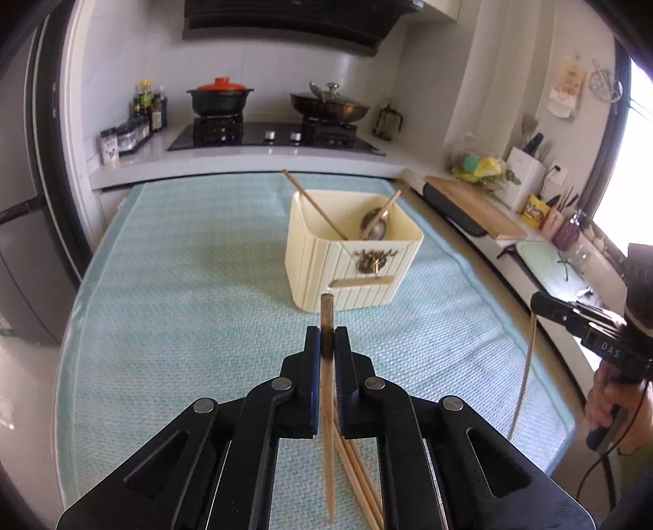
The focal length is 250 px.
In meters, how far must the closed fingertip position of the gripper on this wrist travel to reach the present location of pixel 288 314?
0.212

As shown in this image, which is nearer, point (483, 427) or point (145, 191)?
point (483, 427)

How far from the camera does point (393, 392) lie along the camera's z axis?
7.3 cm

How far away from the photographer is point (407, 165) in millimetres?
800

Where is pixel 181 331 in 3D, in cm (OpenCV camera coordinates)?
(-18.4, 7.9, 27.9)

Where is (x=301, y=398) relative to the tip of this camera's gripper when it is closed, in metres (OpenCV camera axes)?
(-0.007, 0.007, -0.057)

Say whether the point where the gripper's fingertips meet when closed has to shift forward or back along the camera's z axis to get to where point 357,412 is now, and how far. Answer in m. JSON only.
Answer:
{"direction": "back", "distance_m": 0.063}

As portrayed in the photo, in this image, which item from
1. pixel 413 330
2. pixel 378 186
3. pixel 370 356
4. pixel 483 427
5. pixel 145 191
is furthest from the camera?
pixel 378 186

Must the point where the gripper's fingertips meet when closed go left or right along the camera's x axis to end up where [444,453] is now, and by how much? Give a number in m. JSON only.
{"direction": "right", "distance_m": 0.034}

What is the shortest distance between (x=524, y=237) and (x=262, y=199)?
0.732 meters

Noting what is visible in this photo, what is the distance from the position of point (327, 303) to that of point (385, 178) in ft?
2.541

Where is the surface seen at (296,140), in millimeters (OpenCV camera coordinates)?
(-93, -431, 757)

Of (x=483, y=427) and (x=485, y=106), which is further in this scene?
(x=485, y=106)

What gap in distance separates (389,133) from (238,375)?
4.129 feet

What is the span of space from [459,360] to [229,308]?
0.341m

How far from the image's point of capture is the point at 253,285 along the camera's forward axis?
1.170 feet

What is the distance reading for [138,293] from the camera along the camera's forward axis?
29.6cm

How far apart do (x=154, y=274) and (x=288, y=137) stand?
26.93 inches

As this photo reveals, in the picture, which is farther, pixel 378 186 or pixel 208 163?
pixel 378 186

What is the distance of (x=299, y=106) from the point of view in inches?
30.72

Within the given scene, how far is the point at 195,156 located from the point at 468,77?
40.38 inches

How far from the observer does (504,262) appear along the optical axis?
478mm

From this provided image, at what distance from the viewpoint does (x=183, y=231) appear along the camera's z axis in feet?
1.373

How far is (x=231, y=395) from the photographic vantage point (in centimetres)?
23.7

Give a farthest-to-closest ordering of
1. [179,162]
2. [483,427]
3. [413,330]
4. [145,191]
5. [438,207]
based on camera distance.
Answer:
1. [438,207]
2. [179,162]
3. [145,191]
4. [413,330]
5. [483,427]

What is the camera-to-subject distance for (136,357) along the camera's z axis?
0.763ft

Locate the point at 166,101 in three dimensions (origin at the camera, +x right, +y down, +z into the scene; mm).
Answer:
(-686, -733, 746)
